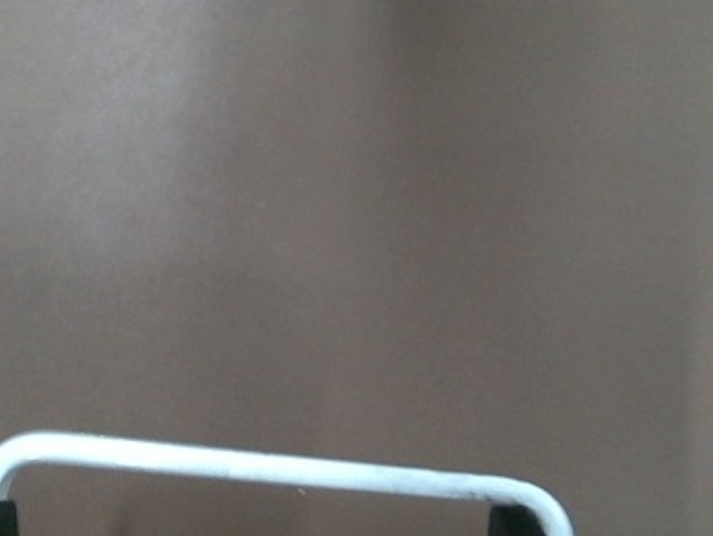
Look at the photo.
Camera-to-spot at 233,62 range? Measure in cm. Number only.
37.5
Quick check: how far is the spot at 153,188 from the spot at 27,207? Measure in cm. Number only.
5.7
Tell me the distance from the viewpoint to the spot at 396,198. Measure in cm. Number only.
37.9
What depth does the camera see the spot at 153,188 at? Measure in cm. Number only.
36.3
What's the distance from my viewpoint to the spot at 170,132? Measure in cm. Number only.
36.7
For this image, determine the depth of the spot at 27,207. Measure in cm. Number only.
35.3
The spot at 571,188 is less than 70 cm from camera, true? Reply YES or NO.
YES
